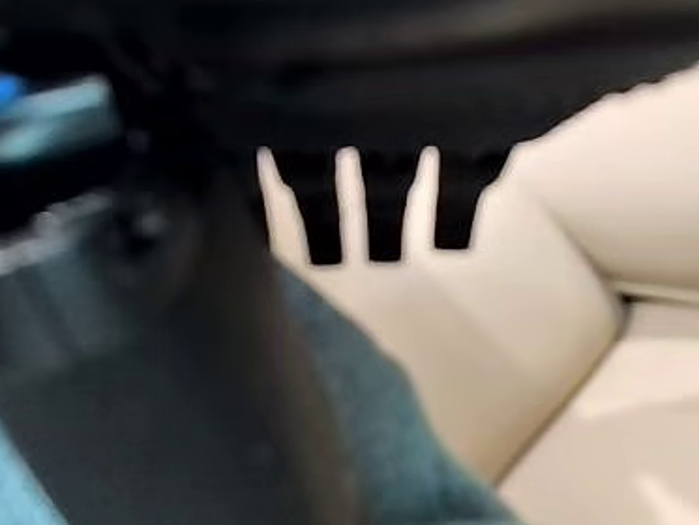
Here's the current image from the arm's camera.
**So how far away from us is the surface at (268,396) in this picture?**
Roughly 7.6 cm.

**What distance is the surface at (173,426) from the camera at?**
Roughly 6.8 cm.

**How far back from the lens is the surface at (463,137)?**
Roughly 6.4 cm.

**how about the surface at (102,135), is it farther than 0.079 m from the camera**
No.

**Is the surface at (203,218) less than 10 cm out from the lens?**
Yes.

